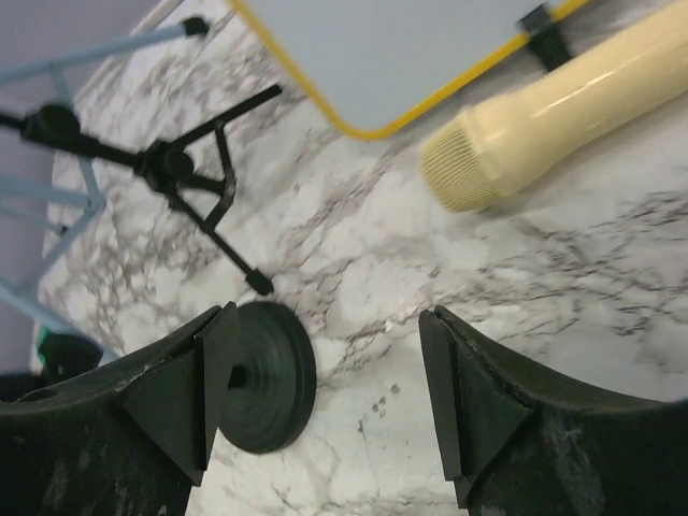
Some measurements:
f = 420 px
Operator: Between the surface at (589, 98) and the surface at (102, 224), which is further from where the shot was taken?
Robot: It would be the surface at (102, 224).
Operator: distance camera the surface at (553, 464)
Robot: About 2.3 in.
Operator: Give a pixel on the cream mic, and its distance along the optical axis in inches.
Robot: (538, 118), 6.8 in
